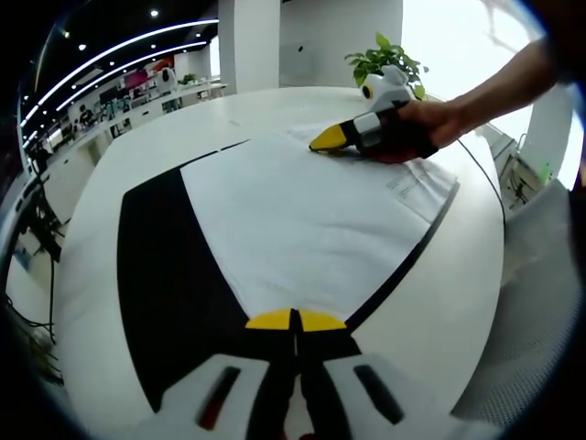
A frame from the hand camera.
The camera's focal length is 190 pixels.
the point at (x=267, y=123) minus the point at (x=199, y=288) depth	27.2 centimeters
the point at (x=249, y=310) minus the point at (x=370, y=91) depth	-10.9 centimeters
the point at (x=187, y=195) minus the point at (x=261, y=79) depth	-206.0 centimeters
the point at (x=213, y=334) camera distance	10.6 centimeters
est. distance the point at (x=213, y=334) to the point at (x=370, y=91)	34.3 centimeters
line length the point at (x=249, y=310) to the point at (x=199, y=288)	4.5 centimeters
